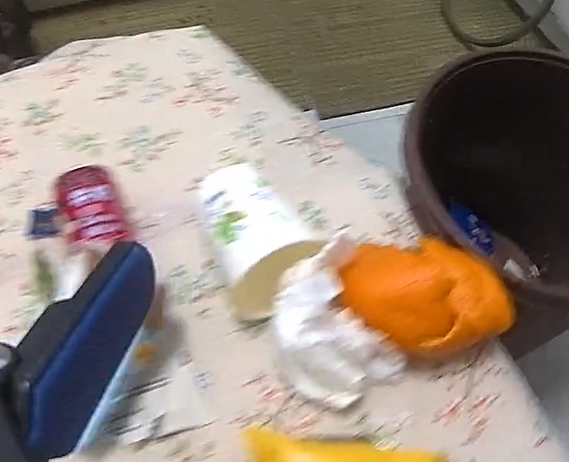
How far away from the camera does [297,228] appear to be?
0.972 ft

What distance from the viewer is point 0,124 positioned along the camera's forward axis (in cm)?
41.2

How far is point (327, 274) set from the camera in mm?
274

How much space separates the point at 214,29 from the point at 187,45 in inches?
16.45

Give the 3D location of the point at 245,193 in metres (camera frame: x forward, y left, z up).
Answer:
(0.318, 0.024, 0.023)

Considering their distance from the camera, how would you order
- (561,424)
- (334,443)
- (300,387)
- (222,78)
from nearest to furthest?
(334,443) → (300,387) → (222,78) → (561,424)

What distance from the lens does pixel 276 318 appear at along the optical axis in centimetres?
28.8

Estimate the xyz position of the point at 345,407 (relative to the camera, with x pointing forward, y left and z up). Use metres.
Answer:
(0.307, -0.033, -0.111)

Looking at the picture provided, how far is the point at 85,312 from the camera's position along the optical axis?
0.091 metres

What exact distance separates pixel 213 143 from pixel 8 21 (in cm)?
52.4

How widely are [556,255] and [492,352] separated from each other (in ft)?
1.059

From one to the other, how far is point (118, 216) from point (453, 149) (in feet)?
1.107

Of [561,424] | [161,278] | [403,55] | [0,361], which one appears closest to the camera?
[0,361]

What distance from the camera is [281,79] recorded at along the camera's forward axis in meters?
0.791

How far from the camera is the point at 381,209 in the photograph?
0.377 metres

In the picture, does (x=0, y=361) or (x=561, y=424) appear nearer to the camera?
(x=0, y=361)

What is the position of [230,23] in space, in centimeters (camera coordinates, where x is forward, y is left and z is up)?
(85.5, 10.2, 35.7)

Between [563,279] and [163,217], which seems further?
[563,279]

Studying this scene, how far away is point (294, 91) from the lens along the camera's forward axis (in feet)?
2.549

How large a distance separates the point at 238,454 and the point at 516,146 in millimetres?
419

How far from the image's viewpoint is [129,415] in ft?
0.971

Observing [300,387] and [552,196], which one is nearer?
[300,387]

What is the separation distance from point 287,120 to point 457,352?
0.740ft
